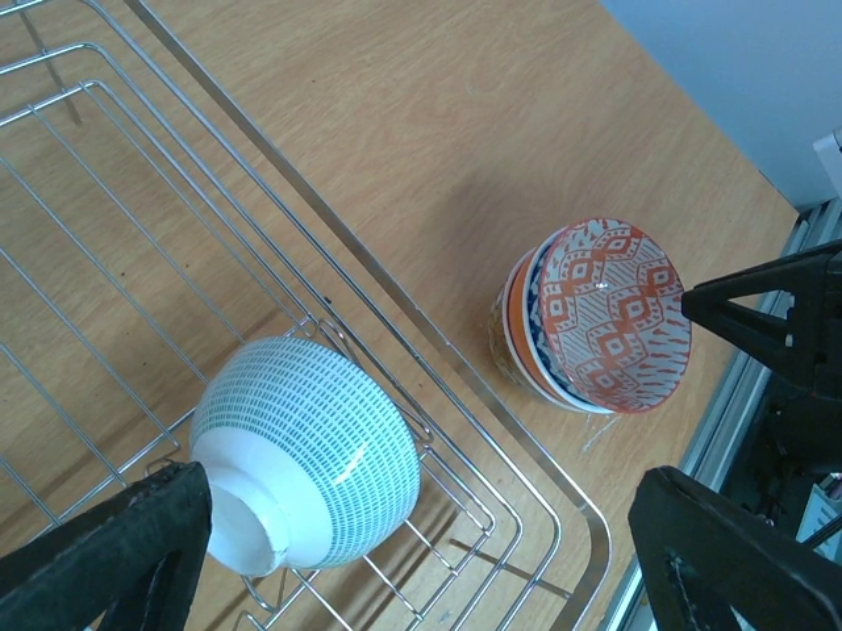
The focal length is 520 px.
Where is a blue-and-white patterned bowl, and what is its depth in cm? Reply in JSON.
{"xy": [303, 443], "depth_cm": 19.7}
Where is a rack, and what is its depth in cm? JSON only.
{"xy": [119, 167], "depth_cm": 32.3}
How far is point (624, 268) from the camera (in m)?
0.324
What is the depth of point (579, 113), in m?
0.477
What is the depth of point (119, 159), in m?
0.324
